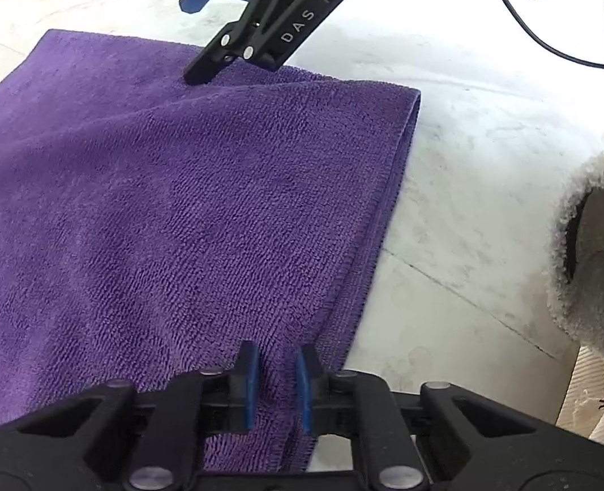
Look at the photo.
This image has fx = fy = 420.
> Calculate the distance from pixel [379, 289] to the towel at [109, 229]. I need it in inches. Digits only.
5.1
> Is pixel [114, 291] nearer than 16 inches to the camera or not? Write 1 for yes and 0 for no.
1
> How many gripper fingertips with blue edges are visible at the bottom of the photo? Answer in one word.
Two
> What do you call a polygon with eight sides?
An octagon
> Is the towel at [109, 229] at less than 10 inches from the camera? Write 1 for yes and 0 for no.
1
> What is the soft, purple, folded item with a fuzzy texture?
A towel
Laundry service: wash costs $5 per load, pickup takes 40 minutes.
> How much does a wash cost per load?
$5 per load
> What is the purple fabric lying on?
The purple fabric is lying on a pale, marble-look surface.
> At what distance from the camera does pixel [28, 242] appear in inches? Digits only.
7.2
